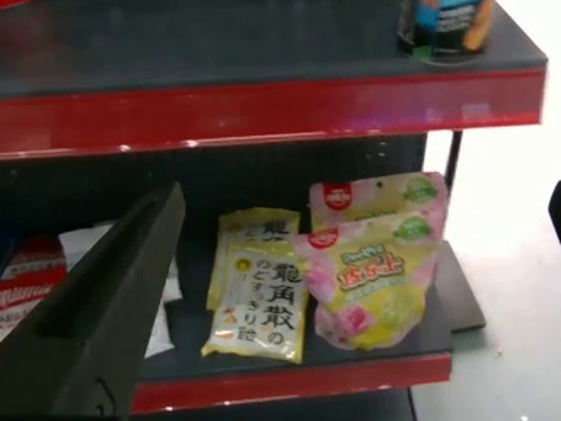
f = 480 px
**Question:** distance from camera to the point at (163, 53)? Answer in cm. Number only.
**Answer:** 37.6

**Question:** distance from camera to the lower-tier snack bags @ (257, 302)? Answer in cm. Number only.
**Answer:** 69.0

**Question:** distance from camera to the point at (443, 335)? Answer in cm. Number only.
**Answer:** 65.8

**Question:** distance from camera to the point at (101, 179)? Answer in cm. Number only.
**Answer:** 80.2

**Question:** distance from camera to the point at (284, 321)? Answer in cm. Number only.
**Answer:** 66.7

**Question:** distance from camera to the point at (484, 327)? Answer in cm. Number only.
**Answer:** 122.9

